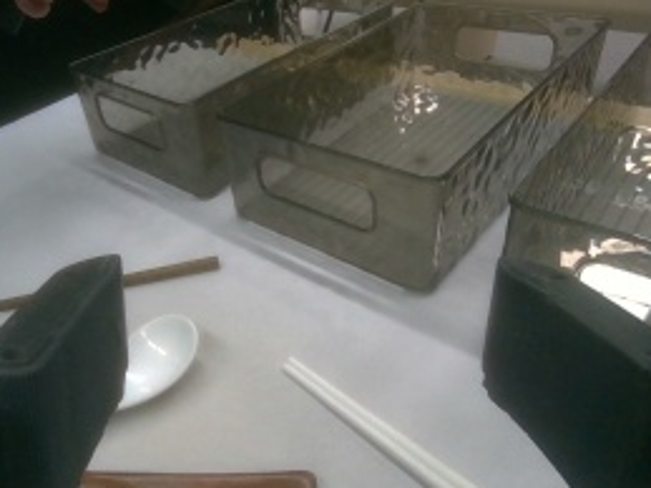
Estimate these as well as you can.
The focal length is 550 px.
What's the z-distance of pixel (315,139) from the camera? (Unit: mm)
430
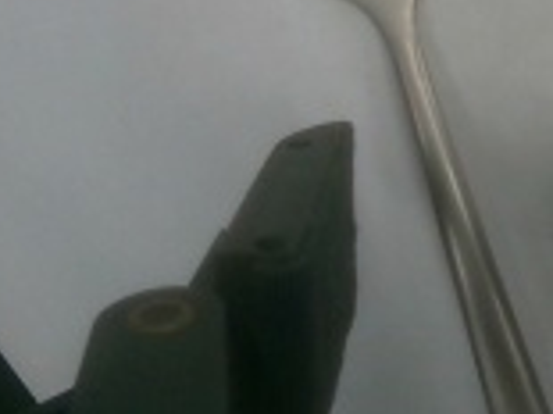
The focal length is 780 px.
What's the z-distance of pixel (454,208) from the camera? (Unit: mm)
126
